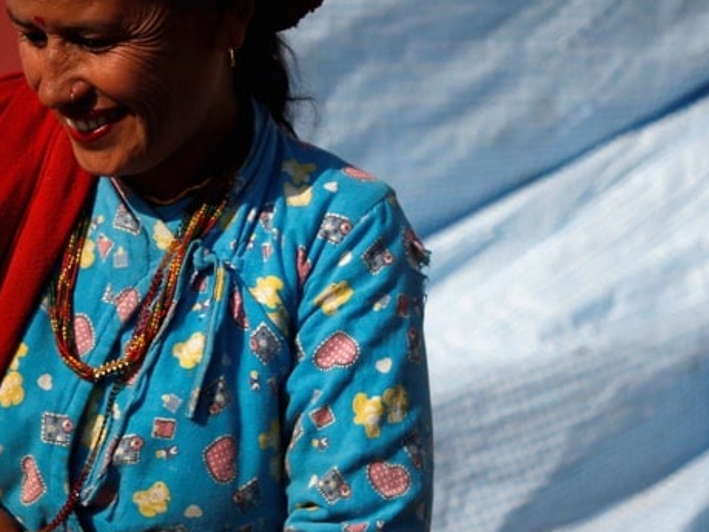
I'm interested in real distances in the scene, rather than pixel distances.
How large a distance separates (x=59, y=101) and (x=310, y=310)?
0.23 meters

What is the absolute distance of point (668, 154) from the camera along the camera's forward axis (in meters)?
2.96

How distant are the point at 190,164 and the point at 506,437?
4.36 feet

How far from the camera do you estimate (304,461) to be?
134 centimetres

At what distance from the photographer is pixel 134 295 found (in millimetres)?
1399

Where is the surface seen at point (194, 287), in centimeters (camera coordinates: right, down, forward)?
(-11, 2, 140)

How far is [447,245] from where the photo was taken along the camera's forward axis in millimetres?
2941

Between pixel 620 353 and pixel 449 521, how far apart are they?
13.2 inches

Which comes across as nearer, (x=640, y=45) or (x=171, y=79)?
(x=171, y=79)

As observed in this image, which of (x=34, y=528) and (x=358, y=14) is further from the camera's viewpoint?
(x=358, y=14)

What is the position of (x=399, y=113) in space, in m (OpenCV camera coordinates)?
(0.07, -0.23, 2.92)

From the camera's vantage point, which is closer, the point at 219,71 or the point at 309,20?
the point at 219,71

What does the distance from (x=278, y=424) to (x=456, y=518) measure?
4.30ft

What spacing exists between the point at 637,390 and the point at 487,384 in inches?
8.1

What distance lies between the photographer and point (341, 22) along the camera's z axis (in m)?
2.87

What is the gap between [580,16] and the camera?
294 cm

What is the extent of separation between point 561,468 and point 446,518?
177mm

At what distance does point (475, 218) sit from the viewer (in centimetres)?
297

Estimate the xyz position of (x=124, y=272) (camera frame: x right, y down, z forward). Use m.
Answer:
(-0.17, 0.00, 1.42)

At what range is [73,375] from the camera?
1390 mm

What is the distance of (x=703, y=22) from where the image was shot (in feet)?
9.75
